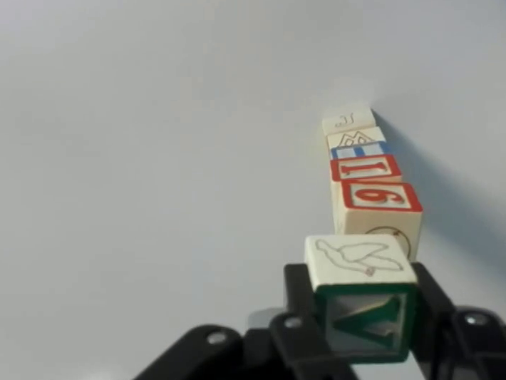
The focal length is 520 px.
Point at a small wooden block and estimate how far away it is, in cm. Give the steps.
Pixel: (360, 137)
Edges: (327, 142), (382, 133)
Apparent size = sqrt((382 - 327)^2 + (142 - 133)^2) = 56 px
Real size ≈ 3.1 cm
Distance from the camera = focal length * real size / apparent size = 520 * 3.1 / 56 = 28.8 cm
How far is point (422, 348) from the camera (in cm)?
14.6
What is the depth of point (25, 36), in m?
0.315
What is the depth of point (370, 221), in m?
0.199
